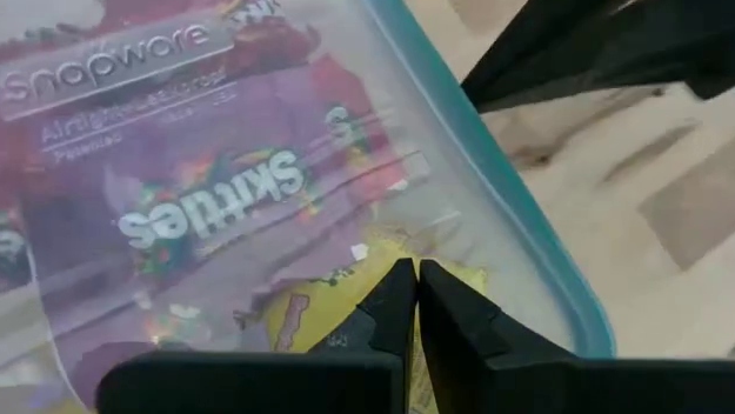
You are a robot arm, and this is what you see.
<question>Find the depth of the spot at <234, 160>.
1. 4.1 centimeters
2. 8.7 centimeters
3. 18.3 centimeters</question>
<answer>3</answer>
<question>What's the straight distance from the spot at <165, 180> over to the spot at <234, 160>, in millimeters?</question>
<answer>33 millimeters</answer>
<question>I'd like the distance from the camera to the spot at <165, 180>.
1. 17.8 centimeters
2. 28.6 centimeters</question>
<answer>1</answer>
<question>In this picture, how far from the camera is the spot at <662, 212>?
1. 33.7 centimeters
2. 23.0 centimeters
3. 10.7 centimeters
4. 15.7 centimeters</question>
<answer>2</answer>
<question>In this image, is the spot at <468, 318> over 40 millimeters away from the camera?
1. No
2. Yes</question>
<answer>2</answer>
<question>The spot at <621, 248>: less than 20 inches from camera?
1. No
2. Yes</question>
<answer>2</answer>
